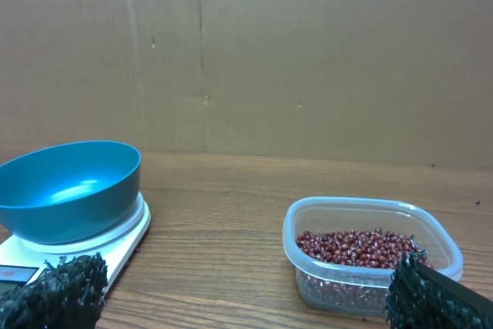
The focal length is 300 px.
Query: Relative to the gripper, how far over to the left or right is the white scale at (13, 265)?
Result: Probably 25.8 centimetres to the left.
Query: Does the TCP fall short of the white scale at (13, 265) after 30 centimetres along its heading?
Result: No.
Query: 50 centimetres forward along the gripper axis — would that still leave it short of the blue bowl at (59, 193)?
Result: No.
